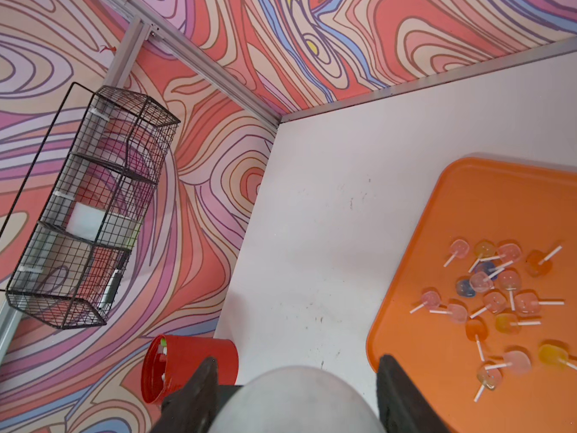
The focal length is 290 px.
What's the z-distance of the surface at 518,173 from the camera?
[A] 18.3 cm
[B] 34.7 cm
B
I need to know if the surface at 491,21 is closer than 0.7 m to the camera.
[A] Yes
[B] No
A
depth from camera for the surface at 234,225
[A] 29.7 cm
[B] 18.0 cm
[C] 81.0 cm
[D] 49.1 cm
C
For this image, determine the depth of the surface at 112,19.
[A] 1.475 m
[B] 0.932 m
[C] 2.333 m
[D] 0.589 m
D
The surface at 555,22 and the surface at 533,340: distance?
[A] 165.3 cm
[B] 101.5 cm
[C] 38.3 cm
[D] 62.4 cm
C
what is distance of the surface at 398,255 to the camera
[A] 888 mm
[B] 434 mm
B
